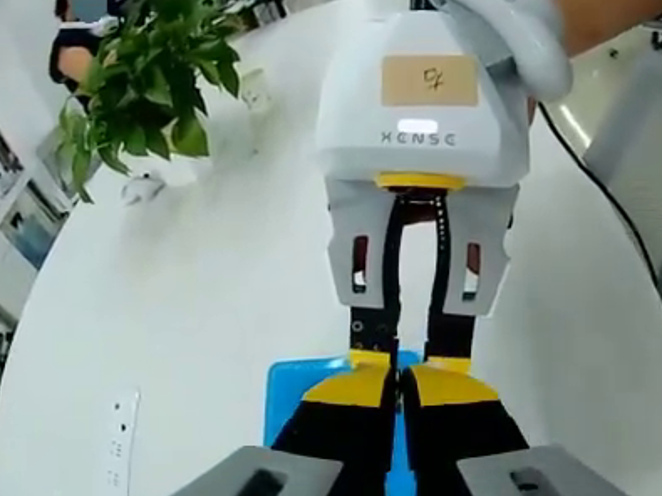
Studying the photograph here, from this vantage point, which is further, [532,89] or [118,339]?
[118,339]

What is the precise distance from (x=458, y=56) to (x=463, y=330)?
0.121 meters

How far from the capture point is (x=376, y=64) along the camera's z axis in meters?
0.086

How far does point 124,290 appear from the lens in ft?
1.664

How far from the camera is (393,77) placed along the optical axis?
0.279 feet

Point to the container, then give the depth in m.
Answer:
(292,391), 0.280 m

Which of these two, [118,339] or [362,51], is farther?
[118,339]

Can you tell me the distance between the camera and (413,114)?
84 millimetres

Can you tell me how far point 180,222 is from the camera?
0.560m

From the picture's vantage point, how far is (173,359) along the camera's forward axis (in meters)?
0.386

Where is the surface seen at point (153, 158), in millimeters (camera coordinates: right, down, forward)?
(-343, -155, 596)

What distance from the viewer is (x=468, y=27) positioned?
8.2 centimetres

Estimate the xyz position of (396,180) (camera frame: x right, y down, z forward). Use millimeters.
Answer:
(18, -19, 97)

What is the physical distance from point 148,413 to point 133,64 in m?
0.470

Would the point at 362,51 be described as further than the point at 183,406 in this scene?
No

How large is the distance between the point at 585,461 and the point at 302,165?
1.661 feet

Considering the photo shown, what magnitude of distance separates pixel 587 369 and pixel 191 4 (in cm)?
69.2

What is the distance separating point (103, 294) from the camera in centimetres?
52.6
